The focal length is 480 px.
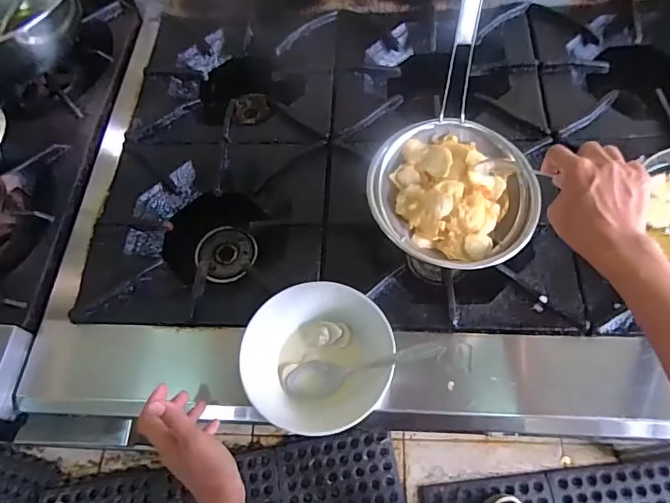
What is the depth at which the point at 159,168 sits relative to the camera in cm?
70.6

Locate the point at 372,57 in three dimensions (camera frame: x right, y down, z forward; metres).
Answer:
(0.060, -0.315, 0.783)

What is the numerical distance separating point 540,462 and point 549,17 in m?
1.019

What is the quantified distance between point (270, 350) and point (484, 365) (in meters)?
0.413

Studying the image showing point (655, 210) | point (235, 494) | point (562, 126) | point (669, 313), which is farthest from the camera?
point (562, 126)

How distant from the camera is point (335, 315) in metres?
0.551

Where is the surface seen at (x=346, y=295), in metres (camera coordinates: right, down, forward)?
(0.013, 0.050, 0.545)

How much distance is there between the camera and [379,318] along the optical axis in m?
0.516

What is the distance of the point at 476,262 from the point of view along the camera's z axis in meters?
0.538

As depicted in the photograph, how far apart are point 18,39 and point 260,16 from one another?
367 mm

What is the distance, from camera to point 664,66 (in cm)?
71.9

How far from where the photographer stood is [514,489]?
1.178 meters

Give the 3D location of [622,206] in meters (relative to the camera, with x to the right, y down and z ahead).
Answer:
(0.233, -0.036, 0.392)

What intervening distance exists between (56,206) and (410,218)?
476mm

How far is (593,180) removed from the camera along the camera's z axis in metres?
0.401

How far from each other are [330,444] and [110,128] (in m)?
0.918

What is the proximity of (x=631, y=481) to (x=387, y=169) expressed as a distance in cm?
108.6

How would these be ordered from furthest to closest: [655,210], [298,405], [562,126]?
1. [562,126]
2. [655,210]
3. [298,405]

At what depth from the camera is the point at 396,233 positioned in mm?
542

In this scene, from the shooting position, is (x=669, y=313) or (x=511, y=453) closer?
(x=669, y=313)

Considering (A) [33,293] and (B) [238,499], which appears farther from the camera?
(A) [33,293]

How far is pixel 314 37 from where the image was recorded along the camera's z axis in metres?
0.801

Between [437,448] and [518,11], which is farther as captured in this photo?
[437,448]
